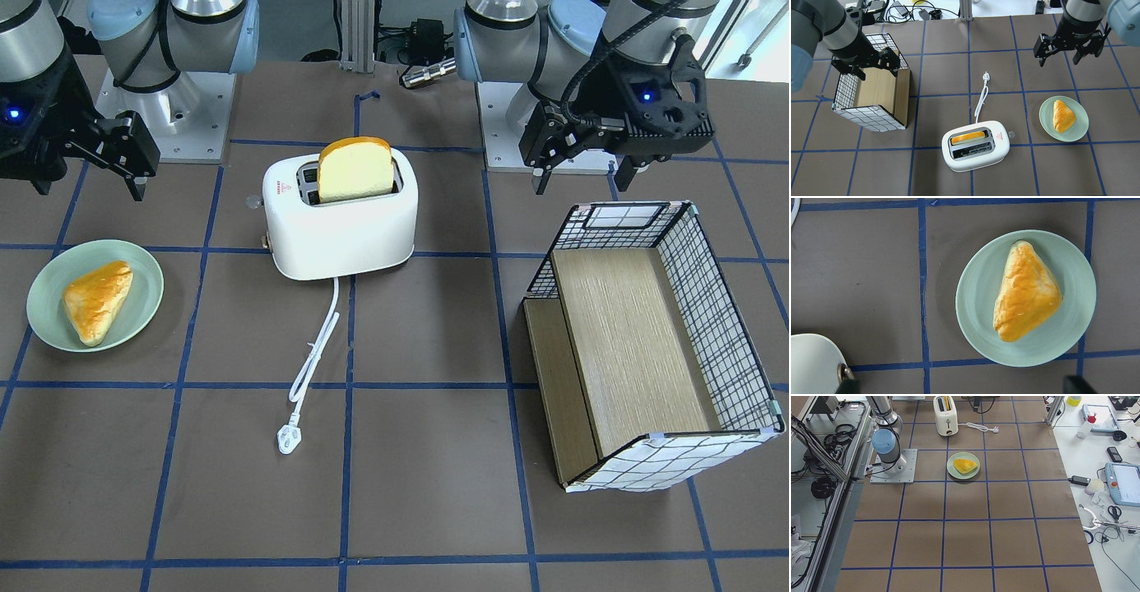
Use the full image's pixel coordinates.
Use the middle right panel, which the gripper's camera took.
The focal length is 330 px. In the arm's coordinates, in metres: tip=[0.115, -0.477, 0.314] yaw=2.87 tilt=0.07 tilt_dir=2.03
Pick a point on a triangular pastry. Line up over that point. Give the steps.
Triangular pastry: pixel (1026, 291)
Where the gripper would land: (934, 274)
Gap right in the picture ≈ 0.118 m
Gap up in the picture ≈ -0.018 m
Picture right, in the arm's axes = (cos(yaw), sin(yaw)) = (cos(2.87), sin(2.87)) = (-0.963, 0.268)
Picture up, in the arm's axes = (-sin(yaw), cos(yaw)) = (-0.268, -0.963)
Move = gap right × picture right + gap up × picture up = 0.118 × (-0.963, 0.268) + (-0.018) × (-0.268, -0.963) = (-0.109, 0.049) m
Goal = tip + move = (0.115, -0.477) + (-0.109, 0.049) = (0.006, -0.428) m
Distance to move = √((-0.109)² + 0.049²) = 0.120 m
Lined up to begin with (within 0.02 m)? 0.120 ≥ 0.02, so no
